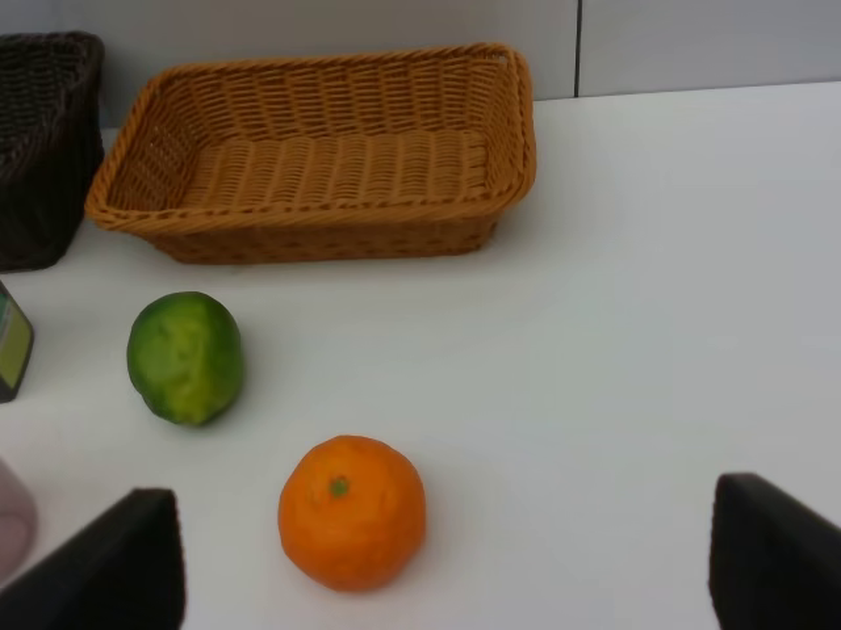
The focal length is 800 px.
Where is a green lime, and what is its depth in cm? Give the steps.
Location: (185, 348)
Opposite edges: (185, 293), (185, 424)
Size in pixels = 424 - 293 = 131 px
Physical size ~ 7.6 cm
Depth = focal length * physical size / size in pixels = 800 * 7.6 / 131 = 46.4 cm
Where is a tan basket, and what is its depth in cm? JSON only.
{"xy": [392, 154], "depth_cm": 64.8}
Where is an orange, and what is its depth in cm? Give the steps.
Location: (351, 512)
Opposite edges: (307, 574), (398, 452)
Size in pixels = sqrt((398 - 307)**2 + (574 - 452)**2) = 152 px
Physical size ~ 6.9 cm
Depth = focal length * physical size / size in pixels = 800 * 6.9 / 152 = 36.3 cm
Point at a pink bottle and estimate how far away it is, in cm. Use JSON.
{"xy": [19, 519], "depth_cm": 41.8}
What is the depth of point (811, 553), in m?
0.092
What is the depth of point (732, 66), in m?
0.657
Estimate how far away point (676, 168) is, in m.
0.602
